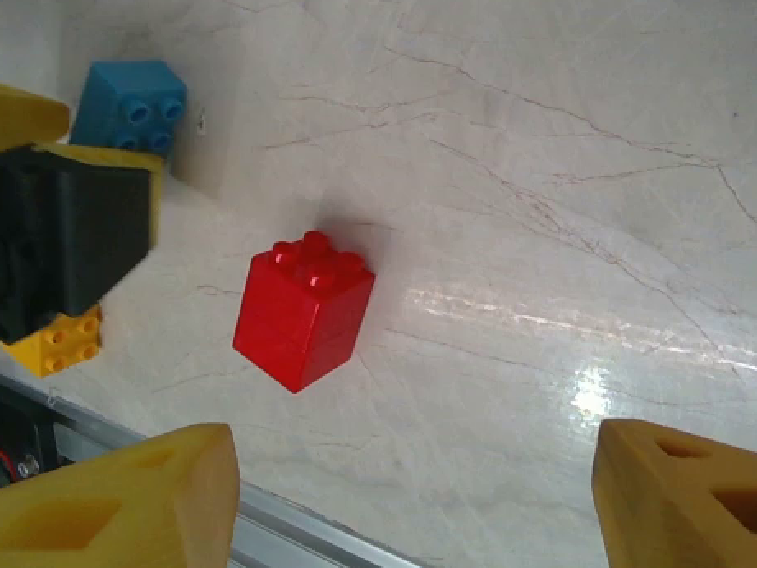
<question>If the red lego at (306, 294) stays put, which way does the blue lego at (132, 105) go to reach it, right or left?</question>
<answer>right</answer>
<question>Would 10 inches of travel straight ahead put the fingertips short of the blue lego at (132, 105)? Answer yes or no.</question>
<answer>no</answer>
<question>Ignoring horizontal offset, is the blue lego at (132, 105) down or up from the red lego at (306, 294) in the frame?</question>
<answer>up</answer>
